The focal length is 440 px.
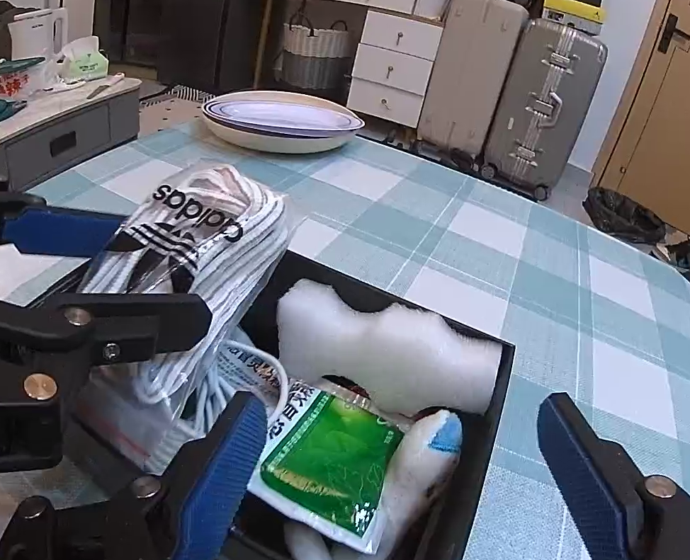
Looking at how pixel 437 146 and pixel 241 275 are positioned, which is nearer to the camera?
pixel 241 275

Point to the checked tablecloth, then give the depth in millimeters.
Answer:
[581, 309], 330 millimeters

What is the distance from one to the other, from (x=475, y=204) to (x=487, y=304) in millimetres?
176

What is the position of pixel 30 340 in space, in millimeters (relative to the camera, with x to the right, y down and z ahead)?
(-72, 13, 79)

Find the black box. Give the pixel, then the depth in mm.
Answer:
(453,542), 104 mm

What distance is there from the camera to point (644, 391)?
0.26 metres

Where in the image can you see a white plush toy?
(425, 464)

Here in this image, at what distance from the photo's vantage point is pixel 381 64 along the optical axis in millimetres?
1718

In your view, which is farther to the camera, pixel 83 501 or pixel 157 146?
pixel 157 146

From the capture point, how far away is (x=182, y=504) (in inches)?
2.77

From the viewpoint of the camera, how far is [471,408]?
0.524 ft

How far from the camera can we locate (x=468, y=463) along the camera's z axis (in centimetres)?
13.4

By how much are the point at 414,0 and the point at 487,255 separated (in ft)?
5.29

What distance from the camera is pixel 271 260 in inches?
6.44

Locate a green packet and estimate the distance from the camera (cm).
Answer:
[326,457], 14.4 cm

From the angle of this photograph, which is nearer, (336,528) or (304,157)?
(336,528)

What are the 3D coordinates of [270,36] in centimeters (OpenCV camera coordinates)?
(-42.6, -127.5, 201.8)

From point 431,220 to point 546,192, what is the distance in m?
1.50

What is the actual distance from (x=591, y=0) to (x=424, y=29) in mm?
717

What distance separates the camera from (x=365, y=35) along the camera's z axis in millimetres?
1680

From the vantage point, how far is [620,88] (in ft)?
5.47

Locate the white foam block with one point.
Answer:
[382, 358]
